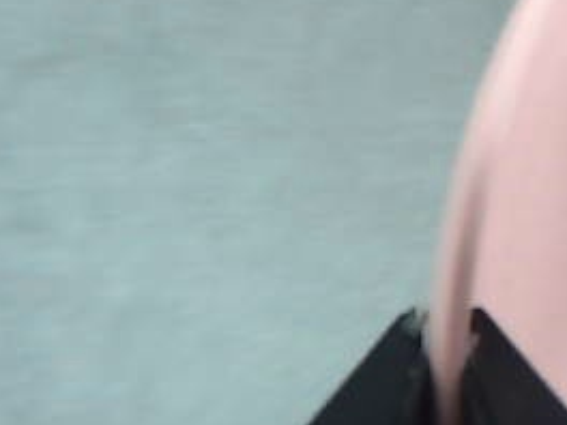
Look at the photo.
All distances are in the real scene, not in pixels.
Prompt: Estimate the distance that separates pixel (293, 215) and pixel (529, 286).
Response: Approximately 30.0 cm.

Prompt: Let me know whether pixel (217, 31) is farther from the camera than 90 cm. True or false?
Response: False

Prompt: If I'm looking through this camera, how far away is pixel (355, 1)?
Response: It's 41.7 cm away.

Prompt: distance pixel (355, 1) and pixel (217, 31)
Response: Around 6.6 cm.

Prompt: between pixel (402, 13) and pixel (52, 292) which is further from camera
Response: It would be pixel (52, 292).

